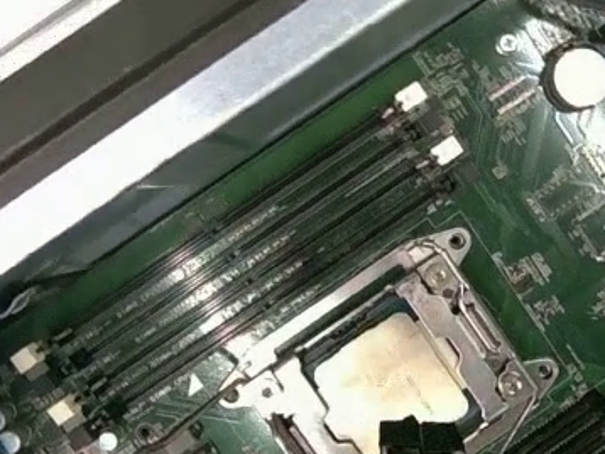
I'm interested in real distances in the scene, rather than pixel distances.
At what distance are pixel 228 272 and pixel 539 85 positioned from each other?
0.127 meters

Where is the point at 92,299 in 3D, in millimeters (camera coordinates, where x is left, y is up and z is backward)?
(71, -25, -240)

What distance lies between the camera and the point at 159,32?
8.1 centimetres

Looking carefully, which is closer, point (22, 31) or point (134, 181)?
point (134, 181)

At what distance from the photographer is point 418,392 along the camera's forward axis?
0.229m

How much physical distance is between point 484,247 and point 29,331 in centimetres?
16.0

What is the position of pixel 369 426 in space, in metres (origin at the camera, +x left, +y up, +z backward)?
(-0.023, -0.068, -0.232)

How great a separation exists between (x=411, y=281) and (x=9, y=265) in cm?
15.9

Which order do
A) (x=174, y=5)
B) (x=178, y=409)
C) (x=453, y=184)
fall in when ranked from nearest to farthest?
(x=174, y=5) < (x=453, y=184) < (x=178, y=409)

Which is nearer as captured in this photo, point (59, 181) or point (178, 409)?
point (59, 181)

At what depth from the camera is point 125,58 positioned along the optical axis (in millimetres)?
82

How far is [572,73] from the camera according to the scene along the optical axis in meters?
0.218

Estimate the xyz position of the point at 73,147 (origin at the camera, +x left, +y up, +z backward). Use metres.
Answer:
(0.027, 0.010, -0.084)

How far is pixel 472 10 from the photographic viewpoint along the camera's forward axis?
0.734 feet

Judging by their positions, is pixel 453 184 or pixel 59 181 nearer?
pixel 59 181

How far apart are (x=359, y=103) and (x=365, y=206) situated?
0.035 meters

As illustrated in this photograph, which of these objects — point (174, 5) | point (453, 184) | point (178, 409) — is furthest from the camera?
point (178, 409)

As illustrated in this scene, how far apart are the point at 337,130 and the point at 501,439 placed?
0.124 m

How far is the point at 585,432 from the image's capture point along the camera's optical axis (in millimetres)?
231

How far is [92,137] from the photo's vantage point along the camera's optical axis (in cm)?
8.4

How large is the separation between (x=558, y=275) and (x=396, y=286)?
5.9 centimetres

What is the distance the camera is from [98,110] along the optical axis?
83 mm

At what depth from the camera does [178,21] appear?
8.1cm
